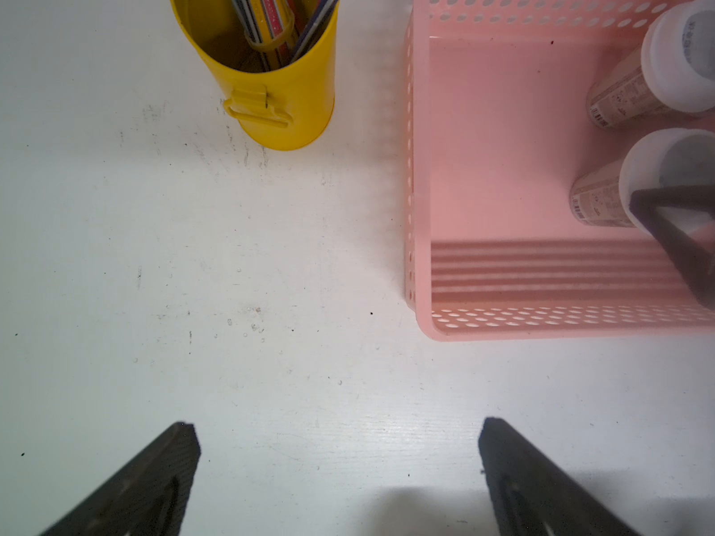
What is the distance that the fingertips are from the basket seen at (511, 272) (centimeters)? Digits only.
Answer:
24.7
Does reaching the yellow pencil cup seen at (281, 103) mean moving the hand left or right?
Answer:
left
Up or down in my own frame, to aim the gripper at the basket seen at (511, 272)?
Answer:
down
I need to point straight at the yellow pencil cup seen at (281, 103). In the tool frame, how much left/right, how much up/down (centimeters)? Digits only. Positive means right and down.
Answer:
-3.6, -8.7
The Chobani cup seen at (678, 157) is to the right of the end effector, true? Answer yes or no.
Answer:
Yes.
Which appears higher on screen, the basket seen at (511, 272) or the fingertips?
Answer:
The basket seen at (511, 272).
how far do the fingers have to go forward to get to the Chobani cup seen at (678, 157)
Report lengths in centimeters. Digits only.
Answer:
15.3
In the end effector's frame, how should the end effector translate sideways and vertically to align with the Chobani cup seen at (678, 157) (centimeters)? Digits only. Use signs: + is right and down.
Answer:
23.2, -5.6
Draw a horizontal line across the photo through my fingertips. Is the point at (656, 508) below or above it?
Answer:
Below.
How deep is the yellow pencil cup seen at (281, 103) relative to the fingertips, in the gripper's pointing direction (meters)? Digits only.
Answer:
0.145
